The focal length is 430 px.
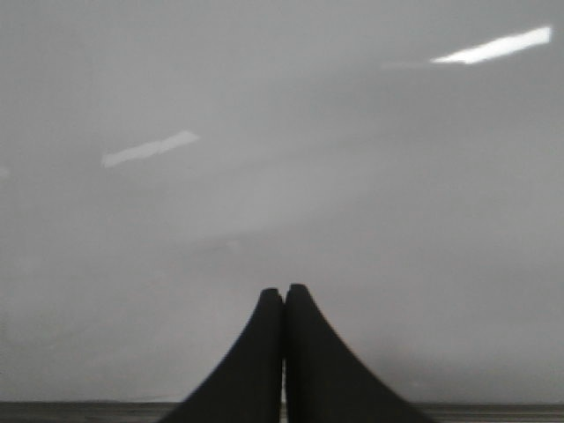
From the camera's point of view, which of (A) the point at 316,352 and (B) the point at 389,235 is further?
(B) the point at 389,235

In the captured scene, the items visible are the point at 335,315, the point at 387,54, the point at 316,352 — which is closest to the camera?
the point at 316,352

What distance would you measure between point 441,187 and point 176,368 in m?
0.179

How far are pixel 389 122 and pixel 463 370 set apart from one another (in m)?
0.126

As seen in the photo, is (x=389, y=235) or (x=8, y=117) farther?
(x=8, y=117)

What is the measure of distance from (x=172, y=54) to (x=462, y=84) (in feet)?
0.420

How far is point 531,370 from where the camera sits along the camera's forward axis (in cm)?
20.1

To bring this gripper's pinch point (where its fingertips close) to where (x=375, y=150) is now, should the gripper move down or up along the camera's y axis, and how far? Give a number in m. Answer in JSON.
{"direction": "up", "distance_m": 0.054}

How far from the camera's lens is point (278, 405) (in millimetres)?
65

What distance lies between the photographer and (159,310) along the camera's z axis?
0.244 metres

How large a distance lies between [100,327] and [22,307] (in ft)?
0.193

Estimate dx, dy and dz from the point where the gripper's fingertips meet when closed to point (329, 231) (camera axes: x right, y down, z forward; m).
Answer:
(0.020, -0.018, 0.084)

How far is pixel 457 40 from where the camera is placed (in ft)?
0.564

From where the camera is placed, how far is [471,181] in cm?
18.5

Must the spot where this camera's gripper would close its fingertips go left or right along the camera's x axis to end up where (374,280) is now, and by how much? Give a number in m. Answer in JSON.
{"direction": "right", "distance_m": 0.042}

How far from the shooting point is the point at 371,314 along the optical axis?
0.697 ft

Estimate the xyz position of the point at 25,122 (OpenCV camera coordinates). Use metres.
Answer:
(-0.141, -0.044, 0.237)

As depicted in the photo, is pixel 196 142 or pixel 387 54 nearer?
pixel 387 54

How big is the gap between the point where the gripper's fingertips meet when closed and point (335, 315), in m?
0.106

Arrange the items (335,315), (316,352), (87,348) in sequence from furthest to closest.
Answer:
(87,348)
(335,315)
(316,352)

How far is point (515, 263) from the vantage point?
0.627 ft

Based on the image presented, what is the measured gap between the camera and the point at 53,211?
248 mm

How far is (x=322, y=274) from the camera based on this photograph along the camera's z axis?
0.209 m

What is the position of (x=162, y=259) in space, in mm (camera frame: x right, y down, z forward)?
(-66, 31, 233)

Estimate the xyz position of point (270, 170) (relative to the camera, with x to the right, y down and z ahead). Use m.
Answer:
(-0.007, -0.015, 0.201)

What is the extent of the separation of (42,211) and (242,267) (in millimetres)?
124

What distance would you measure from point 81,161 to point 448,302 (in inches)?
7.85
